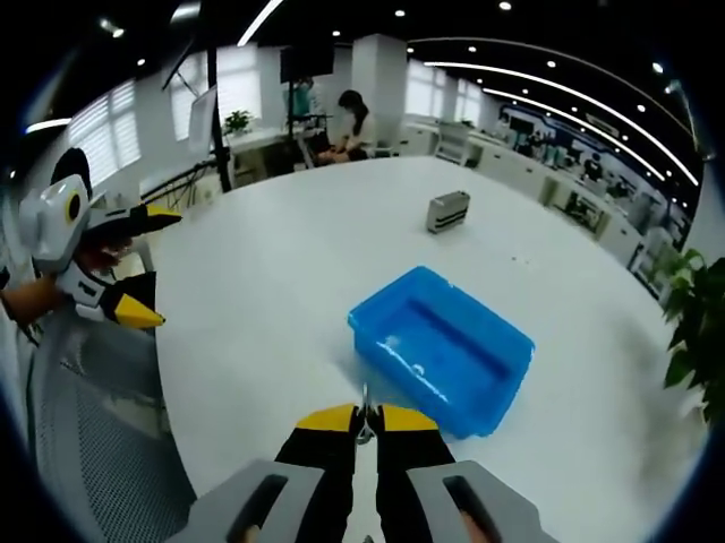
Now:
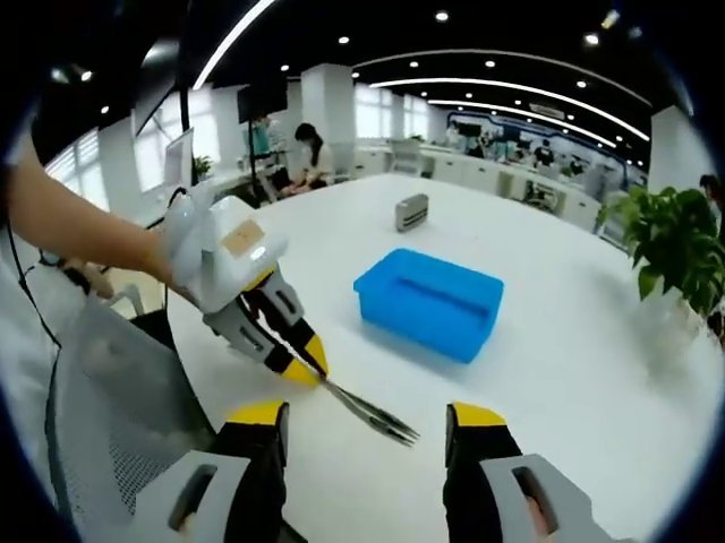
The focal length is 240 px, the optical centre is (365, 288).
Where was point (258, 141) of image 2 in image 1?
[299, 103]
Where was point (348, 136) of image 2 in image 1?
[395, 110]
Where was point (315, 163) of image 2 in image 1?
[357, 132]
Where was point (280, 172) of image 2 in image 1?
[319, 136]
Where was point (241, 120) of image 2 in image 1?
[283, 80]
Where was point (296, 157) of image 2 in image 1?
[337, 123]
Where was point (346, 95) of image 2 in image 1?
[398, 68]
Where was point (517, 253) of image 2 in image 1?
[555, 288]
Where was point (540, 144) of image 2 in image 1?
[591, 157]
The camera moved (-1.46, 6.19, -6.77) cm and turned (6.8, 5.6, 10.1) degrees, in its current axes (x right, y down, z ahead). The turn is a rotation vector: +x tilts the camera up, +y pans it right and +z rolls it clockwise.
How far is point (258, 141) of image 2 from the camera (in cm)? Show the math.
Match in image 1: (299, 103)
Lens distortion: too large to triangulate
Depth ≈ 141.4 cm
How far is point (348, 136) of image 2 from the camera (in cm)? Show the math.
Match in image 1: (395, 110)
Lens distortion: too large to triangulate
Depth ≈ 384.4 cm
